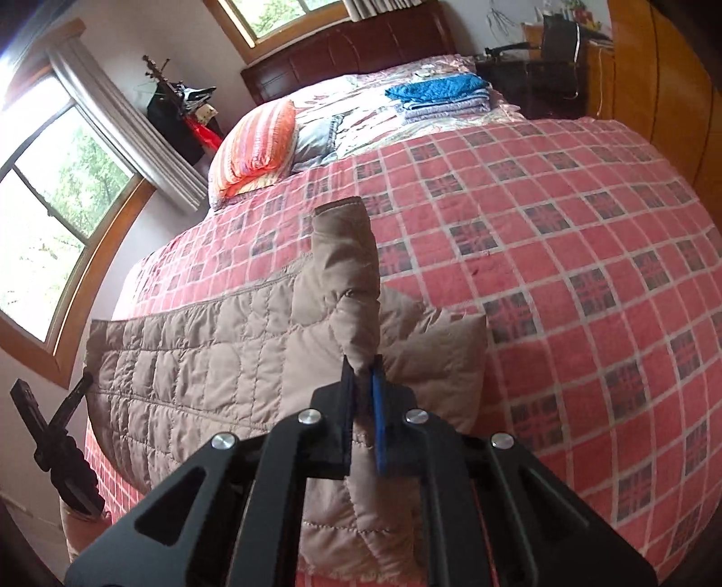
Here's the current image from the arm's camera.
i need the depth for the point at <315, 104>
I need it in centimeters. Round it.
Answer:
168 cm
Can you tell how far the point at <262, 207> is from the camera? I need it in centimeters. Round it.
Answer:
48 cm
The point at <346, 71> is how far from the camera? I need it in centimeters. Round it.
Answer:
172 cm
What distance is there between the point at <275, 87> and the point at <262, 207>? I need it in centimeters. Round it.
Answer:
219 cm
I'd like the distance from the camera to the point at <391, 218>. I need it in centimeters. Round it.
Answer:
33 cm
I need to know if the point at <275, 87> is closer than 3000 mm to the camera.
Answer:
Yes
